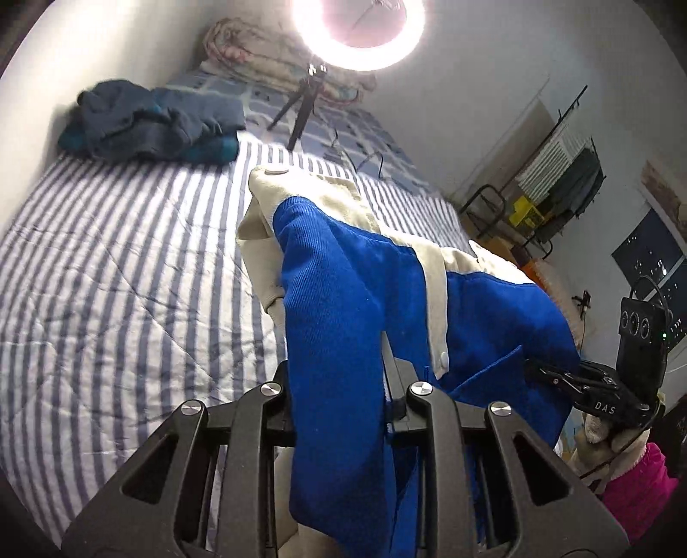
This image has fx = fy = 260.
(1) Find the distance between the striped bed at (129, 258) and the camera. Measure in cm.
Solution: The striped bed at (129, 258) lies at roughly 20.2 cm from the camera.
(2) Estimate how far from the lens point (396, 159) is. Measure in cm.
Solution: The camera depth at point (396, 159) is 94.4 cm.
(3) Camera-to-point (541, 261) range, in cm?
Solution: From the viewpoint of this photo, point (541, 261) is 164.1 cm away.
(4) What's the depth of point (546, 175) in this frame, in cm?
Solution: Relative to the camera, point (546, 175) sits at a depth of 168.5 cm.
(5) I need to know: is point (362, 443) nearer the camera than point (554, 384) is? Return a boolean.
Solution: True
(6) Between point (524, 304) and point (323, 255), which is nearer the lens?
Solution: In the depth comparison of point (323, 255) and point (524, 304), the closer one is point (323, 255).
